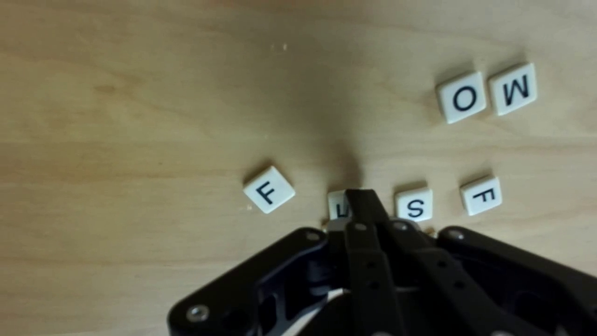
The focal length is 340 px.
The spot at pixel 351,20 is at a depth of 5.4 inches.
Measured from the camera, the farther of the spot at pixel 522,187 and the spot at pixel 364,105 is the spot at pixel 522,187.
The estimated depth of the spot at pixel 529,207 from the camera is 7.7 inches.
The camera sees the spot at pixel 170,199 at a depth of 6.5 inches.
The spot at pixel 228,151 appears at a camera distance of 6.2 inches.
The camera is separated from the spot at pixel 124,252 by 7.0 inches.
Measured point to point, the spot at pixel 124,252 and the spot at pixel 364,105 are 5.6 inches apart.
